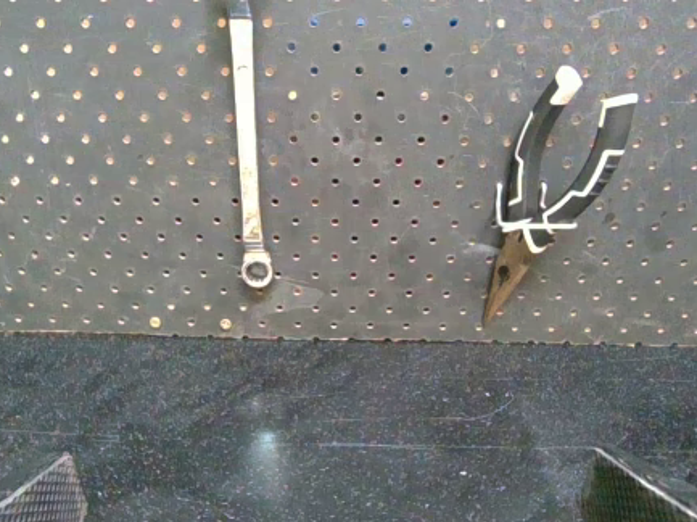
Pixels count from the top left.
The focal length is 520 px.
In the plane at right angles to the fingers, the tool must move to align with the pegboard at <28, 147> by 20.2 cm to the left and 0.9 cm up.
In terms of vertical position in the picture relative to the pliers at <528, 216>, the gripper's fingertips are further down.
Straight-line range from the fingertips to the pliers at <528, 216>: 28.2 cm.
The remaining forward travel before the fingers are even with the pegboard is 25.2 cm.
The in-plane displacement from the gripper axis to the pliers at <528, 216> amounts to 11.7 cm to the right and 3.1 cm down.
